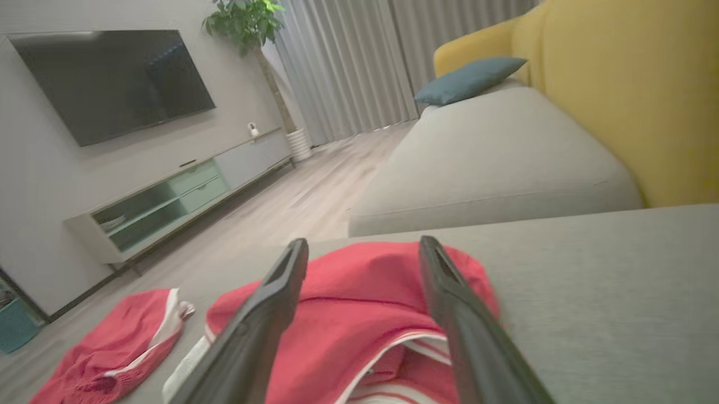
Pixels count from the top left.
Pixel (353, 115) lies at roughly 384.4 cm from the camera.
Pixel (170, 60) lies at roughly 234.3 cm from the camera.
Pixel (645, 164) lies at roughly 44.4 cm from the camera.
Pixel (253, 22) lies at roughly 290.0 cm from the camera.
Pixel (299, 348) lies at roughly 20.9 cm from the camera.
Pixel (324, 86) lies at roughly 378.6 cm from the camera.
